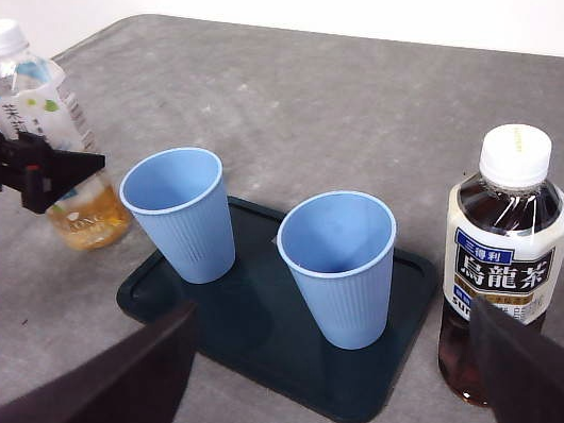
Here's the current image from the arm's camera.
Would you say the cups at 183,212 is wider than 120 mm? No.
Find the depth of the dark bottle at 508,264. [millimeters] 240
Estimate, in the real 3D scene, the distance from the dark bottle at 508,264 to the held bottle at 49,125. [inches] 14.0
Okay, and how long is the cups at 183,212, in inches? 4.8
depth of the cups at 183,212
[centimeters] 37.1
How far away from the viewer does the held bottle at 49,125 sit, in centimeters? 38.3
